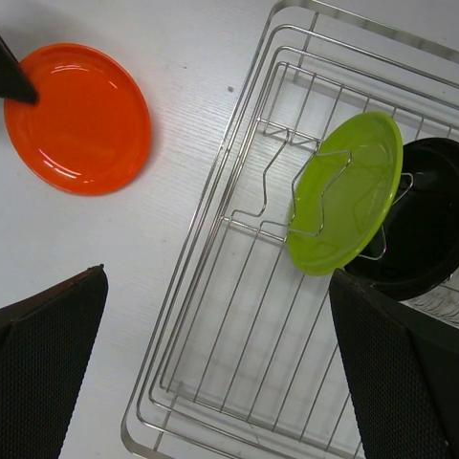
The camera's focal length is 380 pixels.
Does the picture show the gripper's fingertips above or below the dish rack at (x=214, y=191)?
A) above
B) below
B)

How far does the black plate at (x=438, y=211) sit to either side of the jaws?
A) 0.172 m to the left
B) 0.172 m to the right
B)

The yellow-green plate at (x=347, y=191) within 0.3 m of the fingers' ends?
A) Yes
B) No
A)

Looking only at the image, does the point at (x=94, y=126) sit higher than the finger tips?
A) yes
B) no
A)

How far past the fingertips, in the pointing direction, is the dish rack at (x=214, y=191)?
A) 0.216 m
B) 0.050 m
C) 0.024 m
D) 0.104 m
A)

